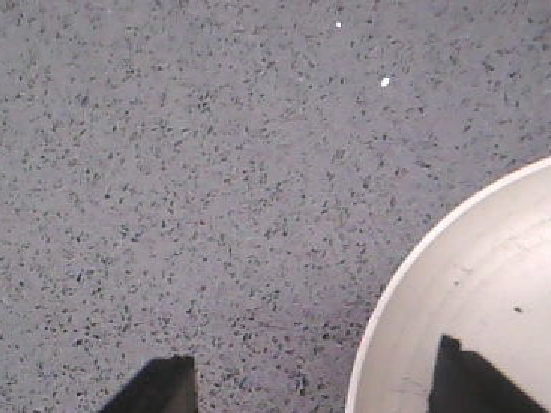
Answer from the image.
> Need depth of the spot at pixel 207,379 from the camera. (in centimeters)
The spot at pixel 207,379 sits about 28.0 cm away.
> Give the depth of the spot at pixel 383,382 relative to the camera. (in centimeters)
Estimated at 24.5 cm.
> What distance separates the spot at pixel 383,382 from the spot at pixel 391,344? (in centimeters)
About 1.3 cm apart.
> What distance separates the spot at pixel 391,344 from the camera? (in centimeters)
Roughly 24.8 cm.
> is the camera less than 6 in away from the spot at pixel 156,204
No.
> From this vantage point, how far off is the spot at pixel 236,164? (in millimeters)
315 mm or so.
